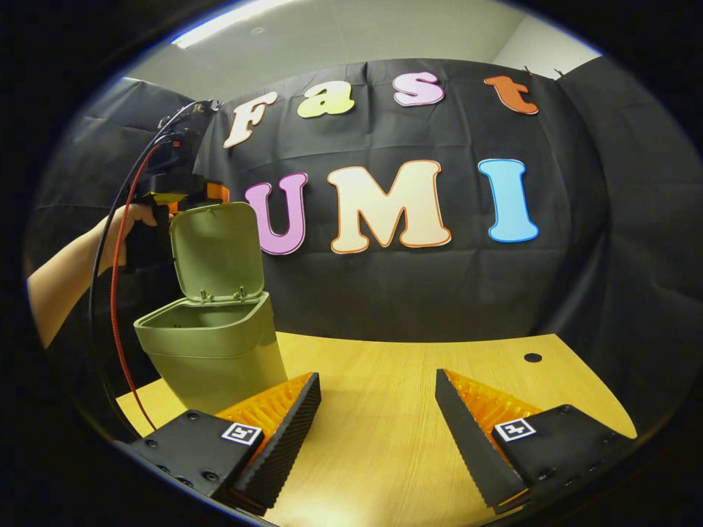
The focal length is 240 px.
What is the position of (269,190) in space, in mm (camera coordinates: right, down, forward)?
(-317, -310, 812)

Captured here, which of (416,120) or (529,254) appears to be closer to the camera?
(529,254)

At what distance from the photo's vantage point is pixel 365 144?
706 millimetres

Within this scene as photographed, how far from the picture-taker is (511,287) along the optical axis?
0.598 metres

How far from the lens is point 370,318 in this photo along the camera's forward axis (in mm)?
745

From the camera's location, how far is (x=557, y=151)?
49.0 cm

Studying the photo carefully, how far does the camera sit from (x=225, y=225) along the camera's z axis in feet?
1.315

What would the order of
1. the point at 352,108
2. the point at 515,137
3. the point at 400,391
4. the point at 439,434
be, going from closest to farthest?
1. the point at 439,434
2. the point at 400,391
3. the point at 515,137
4. the point at 352,108

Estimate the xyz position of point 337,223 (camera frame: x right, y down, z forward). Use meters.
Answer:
(-0.048, -0.146, 0.746)

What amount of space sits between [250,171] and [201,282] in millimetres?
634

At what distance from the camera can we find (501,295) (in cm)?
61.1

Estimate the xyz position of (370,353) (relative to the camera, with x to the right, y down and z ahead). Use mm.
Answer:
(51, 304, 652)

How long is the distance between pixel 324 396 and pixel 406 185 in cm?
69.9

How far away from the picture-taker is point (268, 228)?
82.2cm

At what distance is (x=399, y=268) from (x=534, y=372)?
0.526 metres

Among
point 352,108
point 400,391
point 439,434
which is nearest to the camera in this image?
point 439,434

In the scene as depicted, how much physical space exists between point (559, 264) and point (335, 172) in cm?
82.5

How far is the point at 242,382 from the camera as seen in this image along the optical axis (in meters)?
0.262

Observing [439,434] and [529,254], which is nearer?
[439,434]

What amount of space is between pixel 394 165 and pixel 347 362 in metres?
0.696

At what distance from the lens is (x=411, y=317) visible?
27.72 inches

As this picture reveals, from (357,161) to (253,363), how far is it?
2.331ft
